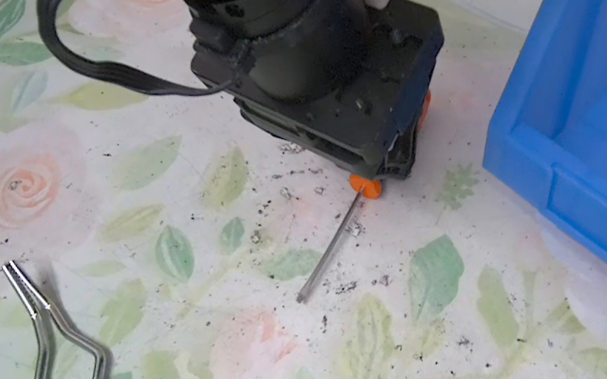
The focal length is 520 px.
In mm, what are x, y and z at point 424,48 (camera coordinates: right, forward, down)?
(53, 225, -55)

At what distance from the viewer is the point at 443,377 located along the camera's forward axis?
0.799ft

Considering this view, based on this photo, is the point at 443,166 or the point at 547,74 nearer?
the point at 547,74

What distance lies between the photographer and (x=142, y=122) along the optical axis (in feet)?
1.25

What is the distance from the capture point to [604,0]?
0.25 m

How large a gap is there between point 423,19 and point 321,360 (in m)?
0.16

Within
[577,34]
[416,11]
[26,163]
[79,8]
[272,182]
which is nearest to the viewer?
[416,11]

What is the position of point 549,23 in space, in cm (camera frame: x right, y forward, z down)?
(11.1, 22.8, -7.0)

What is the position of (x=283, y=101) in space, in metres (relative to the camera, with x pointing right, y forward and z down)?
(-0.005, 0.234, -0.032)

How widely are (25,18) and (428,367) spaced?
0.38 m

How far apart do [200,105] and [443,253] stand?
18.9 centimetres

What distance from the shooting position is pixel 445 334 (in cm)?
25.6

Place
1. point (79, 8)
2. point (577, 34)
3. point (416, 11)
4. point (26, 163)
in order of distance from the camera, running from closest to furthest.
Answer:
point (416, 11) < point (577, 34) < point (26, 163) < point (79, 8)

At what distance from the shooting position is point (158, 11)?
44.3 cm

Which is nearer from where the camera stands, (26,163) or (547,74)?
(547,74)

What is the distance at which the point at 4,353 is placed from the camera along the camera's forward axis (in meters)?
0.30

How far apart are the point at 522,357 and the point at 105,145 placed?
0.930 ft

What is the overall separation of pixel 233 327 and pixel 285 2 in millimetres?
159

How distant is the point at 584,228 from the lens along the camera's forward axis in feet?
0.80

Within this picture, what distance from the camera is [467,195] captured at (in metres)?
0.30

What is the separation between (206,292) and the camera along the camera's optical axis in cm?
30.0

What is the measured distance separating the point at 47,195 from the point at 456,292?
0.816ft

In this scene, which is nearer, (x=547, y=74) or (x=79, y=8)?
(x=547, y=74)
